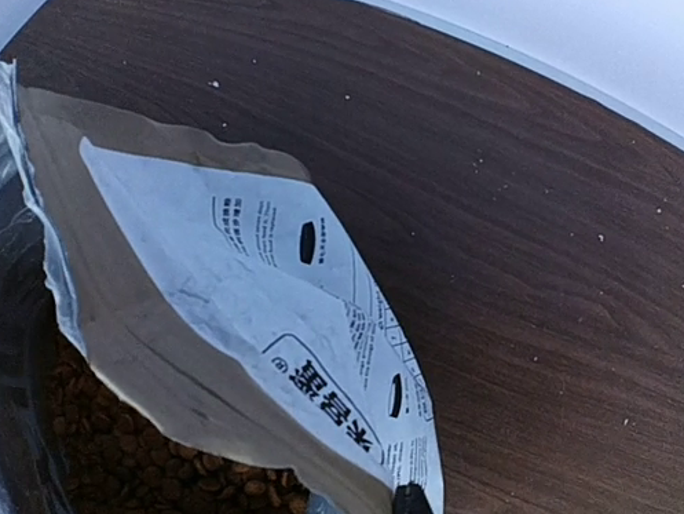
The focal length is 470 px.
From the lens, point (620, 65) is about 41.7 centimeters away.
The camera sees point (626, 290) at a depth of 37.7 centimeters.
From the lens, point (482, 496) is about 32.7 centimeters away.
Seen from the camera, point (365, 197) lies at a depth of 40.8 centimeters.
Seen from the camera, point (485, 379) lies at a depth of 35.7 centimeters.
